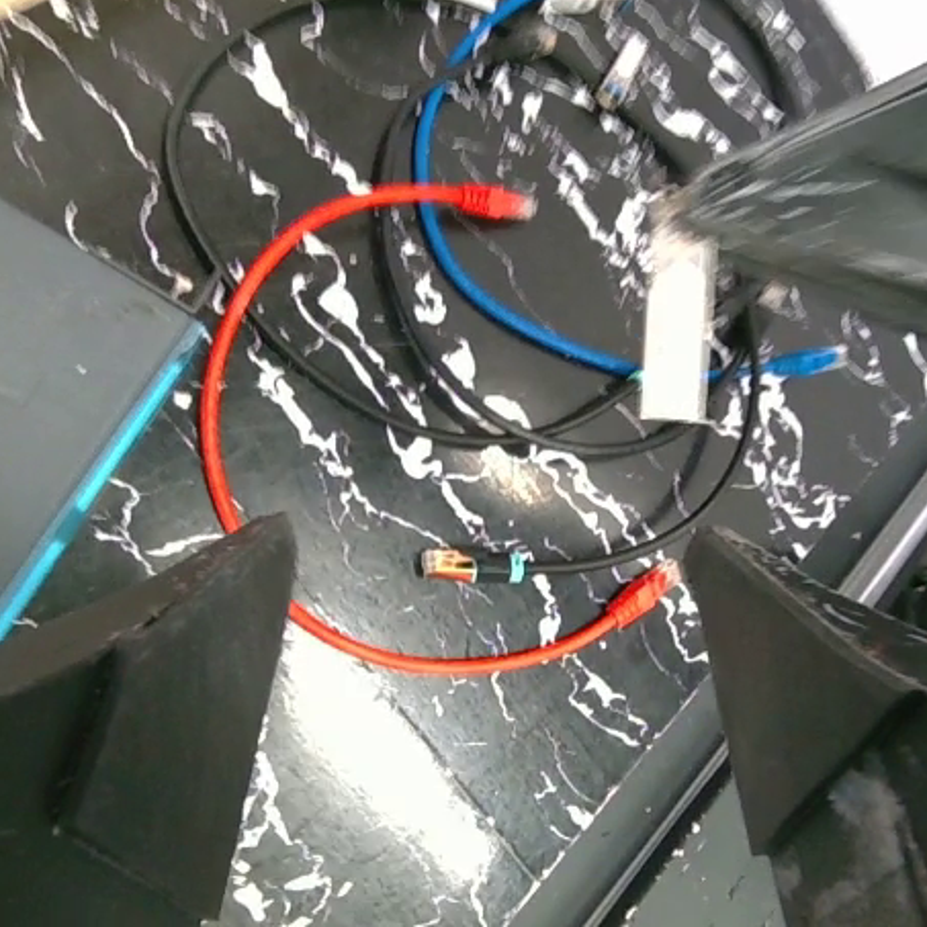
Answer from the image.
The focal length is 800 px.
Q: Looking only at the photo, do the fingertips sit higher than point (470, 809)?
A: Yes.
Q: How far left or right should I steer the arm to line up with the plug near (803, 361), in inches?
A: The left/right gap between the gripper fingers and the plug near (803, 361) measures 6.6 inches to the right.
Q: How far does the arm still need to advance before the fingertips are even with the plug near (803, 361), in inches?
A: The approach-axis offset between the TCP and the plug near (803, 361) is 9.6 inches.
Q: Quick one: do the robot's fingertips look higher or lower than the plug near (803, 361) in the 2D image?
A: The robot's fingertips are lower in the 2D image.
